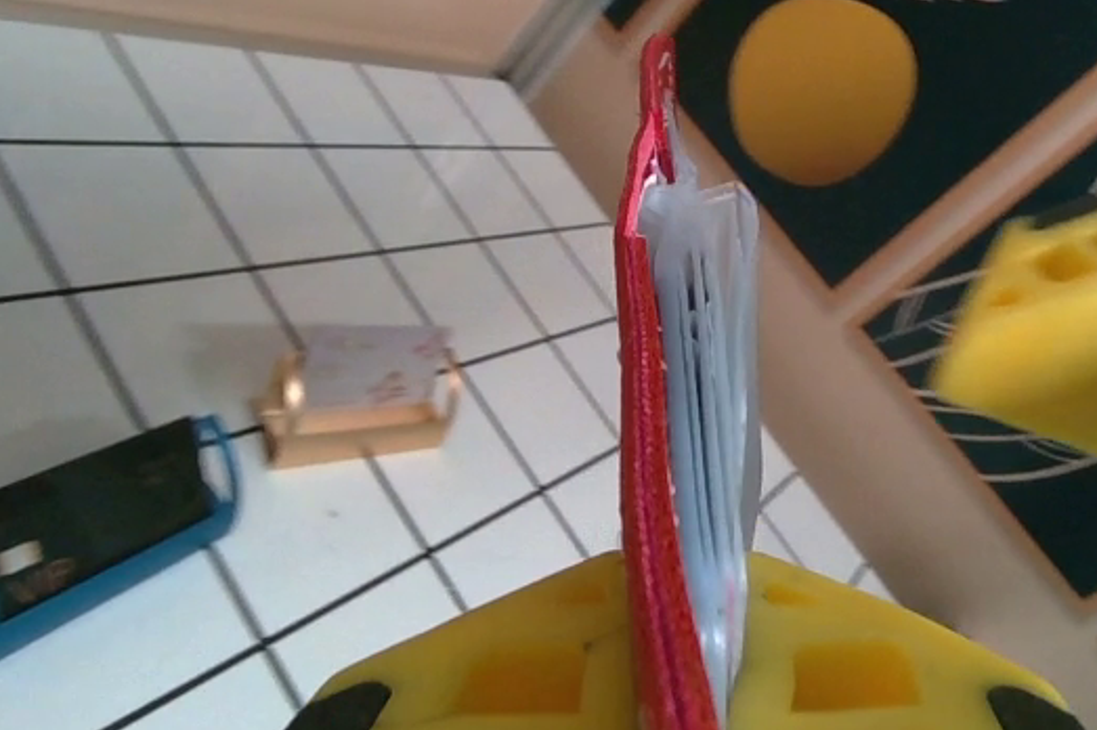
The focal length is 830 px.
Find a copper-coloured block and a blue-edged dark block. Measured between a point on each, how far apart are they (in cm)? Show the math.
Copper-coloured block: pixel (359, 399), depth: about 45.3 cm
Blue-edged dark block: pixel (101, 521), depth: about 32.1 cm
Difference in the image plane: about 6.2 cm
Depth difference = 45.3 - 32.1 = 13.2 cm
Distance = sqrt(difference in the image plane^2 + depth difference^2) = sqrt(6.2^2 + 13.2^2) = 14.6 cm
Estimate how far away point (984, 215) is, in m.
0.724
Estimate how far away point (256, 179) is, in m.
0.543
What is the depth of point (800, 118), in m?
0.794
